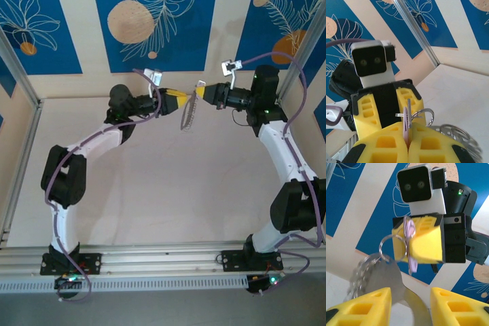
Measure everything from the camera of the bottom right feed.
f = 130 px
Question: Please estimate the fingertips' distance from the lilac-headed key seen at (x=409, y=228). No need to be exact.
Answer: About 0.05 m

